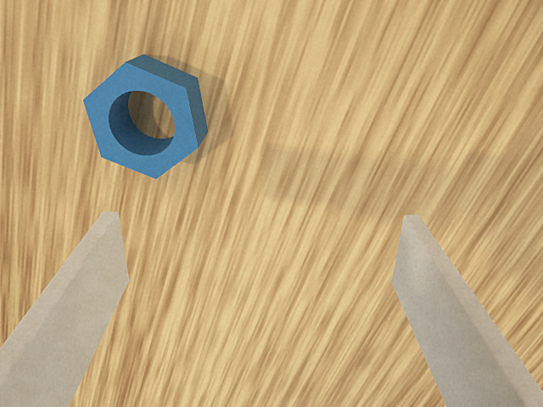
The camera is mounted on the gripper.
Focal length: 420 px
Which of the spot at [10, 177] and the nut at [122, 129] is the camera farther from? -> The spot at [10, 177]
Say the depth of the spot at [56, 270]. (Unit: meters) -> 0.178 m
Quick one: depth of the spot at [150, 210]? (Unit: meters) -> 0.163 m
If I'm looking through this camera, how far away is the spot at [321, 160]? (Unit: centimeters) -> 15.0 cm
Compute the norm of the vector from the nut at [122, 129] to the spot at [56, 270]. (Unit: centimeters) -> 7.9 cm
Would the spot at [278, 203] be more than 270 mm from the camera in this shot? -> No
